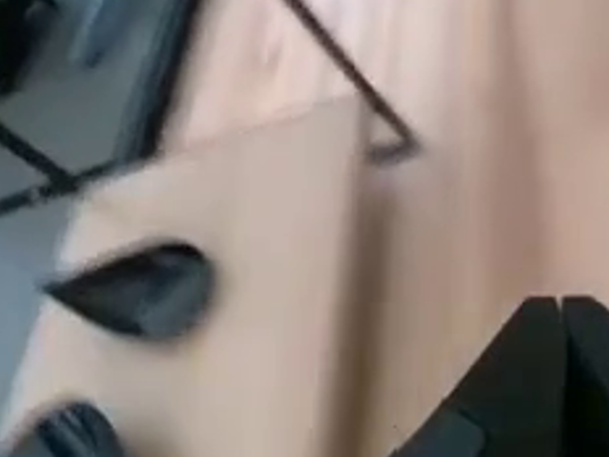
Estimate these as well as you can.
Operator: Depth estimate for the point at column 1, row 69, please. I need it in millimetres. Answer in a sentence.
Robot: Along the camera's viewing axis, the point at column 1, row 69 is 2988 mm out.
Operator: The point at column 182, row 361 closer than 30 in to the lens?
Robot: Yep.
